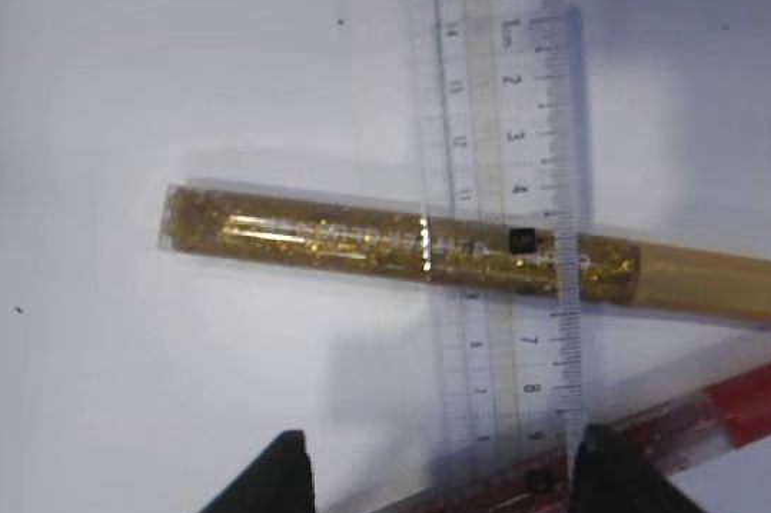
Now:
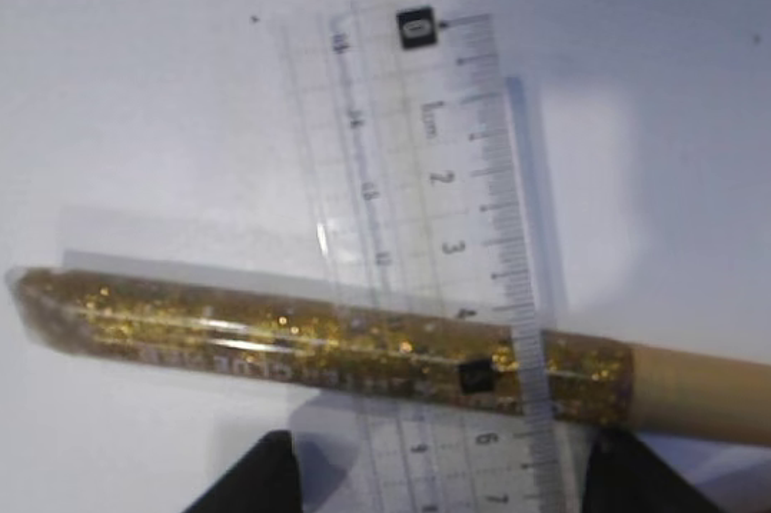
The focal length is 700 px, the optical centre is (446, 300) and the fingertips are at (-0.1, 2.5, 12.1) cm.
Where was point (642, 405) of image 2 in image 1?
[649, 290]
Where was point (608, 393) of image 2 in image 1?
[624, 281]
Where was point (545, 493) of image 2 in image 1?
[569, 362]
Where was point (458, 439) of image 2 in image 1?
[510, 319]
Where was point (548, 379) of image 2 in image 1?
[578, 272]
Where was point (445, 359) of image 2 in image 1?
[502, 253]
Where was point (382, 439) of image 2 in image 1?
[449, 323]
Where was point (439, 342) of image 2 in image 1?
[498, 238]
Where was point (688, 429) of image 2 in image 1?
[683, 310]
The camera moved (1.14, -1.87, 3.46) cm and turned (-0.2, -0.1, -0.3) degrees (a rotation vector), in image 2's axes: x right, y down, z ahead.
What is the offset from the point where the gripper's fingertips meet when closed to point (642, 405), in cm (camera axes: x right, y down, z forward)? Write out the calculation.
In image 1: (649, 290)
Lens distortion: small
Corrected for the turn = (649, 290) rotated by (0.2, 0.1, 0.3) degrees = (650, 289)
Shift in y = 289 - 405 = -116 px
Pixels from centre = 289 - 300 = -11 px
Depth = (focal length * move down - pixels from centre * move ahead) / shift = (700 * (-1.87) - (-11) * 3.46) / (-116) = (-1309 - (-38.06)) / (-116) = -1270.94 / (-116) = 11.0 cm
Right of the camera = (x - centre x) * depth / focal length = (642 - 446) * 11.0 / 700 = 3.1 cm
Down from the camera = (y - centre y) * depth / focal length = (405 - 300) * 11.0 / 700 = 1.6 cm
From the fingertips = (right, down, depth) - fingertips = (3.1, 1.6, 11.0) - (-0.1, 2.5, 12.1) = (3.2, -0.9, -1.1) cm
Is that point where the fingertips would close? maybe
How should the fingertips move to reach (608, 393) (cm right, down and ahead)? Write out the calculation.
In image 1: (624, 281)
Lens distortion: small
Corrected for the turn = (624, 281) rotated by (0.2, 0.1, 0.3) degrees = (625, 279)
Shift in y = 279 - 393 = -114 px
Pixels from centre = 279 - 300 = -21 px
Depth = (focal length * move down - pixels from centre * move ahead) / shift = (700 * (-1.87) - (-21) * 3.46) / (-114) = (-1309 - (-72.66)) / (-114) = -1236.34 / (-114) = 10.8 cm
Right of the camera = (x - centre x) * depth / focal length = (608 - 446) * 10.8 / 700 = 2.5 cm
Down from the camera = (y - centre y) * depth / focal length = (393 - 300) * 10.8 / 700 = 1.4 cm
From the fingertips = (right, down, depth) - fingertips = (2.5, 1.4, 10.8) - (-0.1, 2.5, 12.1) = (2.6, -1.1, -1.3) cm
Is that point where the fingertips would close? maybe
